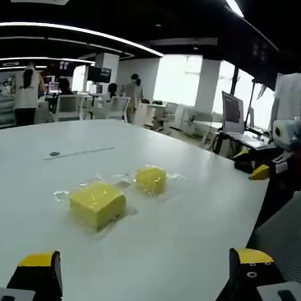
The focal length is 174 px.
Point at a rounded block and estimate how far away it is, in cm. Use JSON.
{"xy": [150, 180], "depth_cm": 41.4}
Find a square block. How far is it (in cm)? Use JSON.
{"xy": [98, 205], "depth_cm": 28.5}
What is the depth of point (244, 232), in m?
0.324
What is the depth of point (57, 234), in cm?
25.2
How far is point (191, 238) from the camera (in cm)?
29.7
